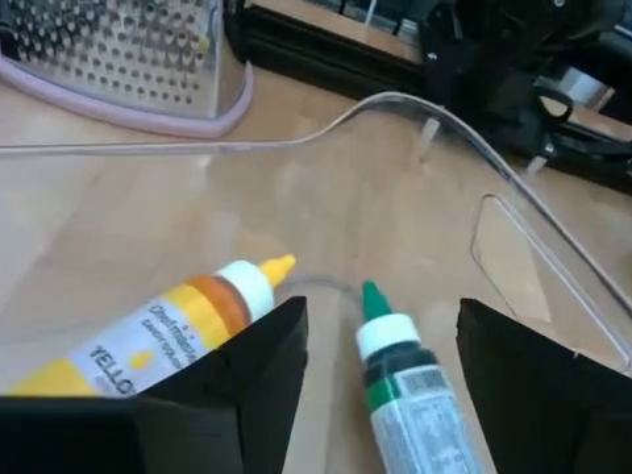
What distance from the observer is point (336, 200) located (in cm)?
27.9

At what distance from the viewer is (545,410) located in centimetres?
6.5

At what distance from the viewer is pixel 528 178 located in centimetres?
37.2

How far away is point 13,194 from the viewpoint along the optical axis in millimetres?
215

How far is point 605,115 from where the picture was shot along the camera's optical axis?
54.0 centimetres

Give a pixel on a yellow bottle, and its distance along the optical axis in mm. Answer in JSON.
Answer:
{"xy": [166, 335], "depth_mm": 155}

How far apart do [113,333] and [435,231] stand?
0.677 feet

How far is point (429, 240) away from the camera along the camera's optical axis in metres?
0.279

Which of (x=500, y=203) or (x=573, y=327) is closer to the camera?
(x=573, y=327)

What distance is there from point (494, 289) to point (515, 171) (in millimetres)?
155

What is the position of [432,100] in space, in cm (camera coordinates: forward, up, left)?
(37.8, 12.3, -10.5)

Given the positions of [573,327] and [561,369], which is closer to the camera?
[561,369]

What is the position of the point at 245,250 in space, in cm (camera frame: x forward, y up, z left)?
(23.2, -0.7, 3.7)

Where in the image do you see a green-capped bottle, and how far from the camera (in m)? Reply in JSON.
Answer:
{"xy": [396, 382], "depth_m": 0.161}

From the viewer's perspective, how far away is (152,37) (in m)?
0.244

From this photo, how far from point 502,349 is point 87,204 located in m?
0.213

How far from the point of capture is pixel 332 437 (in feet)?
0.585

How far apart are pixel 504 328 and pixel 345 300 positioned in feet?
0.484

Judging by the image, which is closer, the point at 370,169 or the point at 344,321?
the point at 344,321
